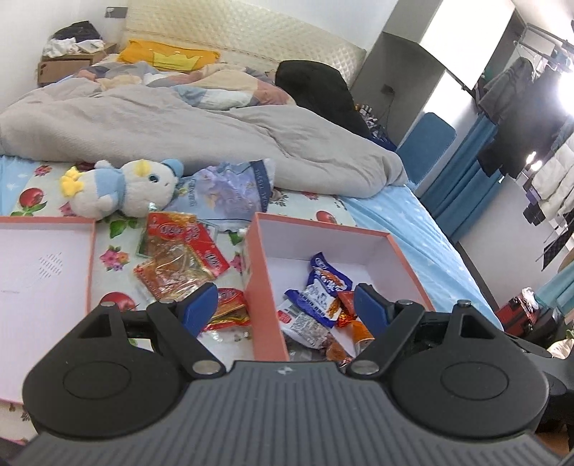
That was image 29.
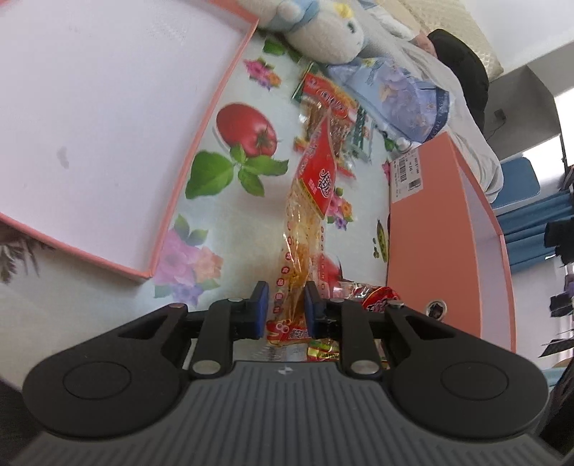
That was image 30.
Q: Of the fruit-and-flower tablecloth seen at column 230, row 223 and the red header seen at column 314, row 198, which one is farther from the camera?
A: fruit-and-flower tablecloth
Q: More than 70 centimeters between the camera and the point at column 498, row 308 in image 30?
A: No
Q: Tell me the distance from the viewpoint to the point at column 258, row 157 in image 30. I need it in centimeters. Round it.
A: 25
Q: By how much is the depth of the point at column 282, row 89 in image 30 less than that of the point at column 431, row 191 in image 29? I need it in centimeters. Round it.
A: 221
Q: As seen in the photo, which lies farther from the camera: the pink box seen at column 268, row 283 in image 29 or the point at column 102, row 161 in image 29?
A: point at column 102, row 161 in image 29
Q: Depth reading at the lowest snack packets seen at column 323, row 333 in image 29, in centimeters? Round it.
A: 44
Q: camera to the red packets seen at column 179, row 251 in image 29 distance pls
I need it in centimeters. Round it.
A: 47
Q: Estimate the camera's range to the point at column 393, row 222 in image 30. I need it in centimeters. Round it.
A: 36
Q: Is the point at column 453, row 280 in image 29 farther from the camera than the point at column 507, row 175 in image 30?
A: No
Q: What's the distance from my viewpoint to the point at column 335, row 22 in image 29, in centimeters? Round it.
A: 163
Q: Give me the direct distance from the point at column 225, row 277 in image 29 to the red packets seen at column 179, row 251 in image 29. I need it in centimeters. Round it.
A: 10
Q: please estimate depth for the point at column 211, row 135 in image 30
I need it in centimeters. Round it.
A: 22
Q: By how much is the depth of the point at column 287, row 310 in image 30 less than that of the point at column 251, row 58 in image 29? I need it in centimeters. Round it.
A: 151
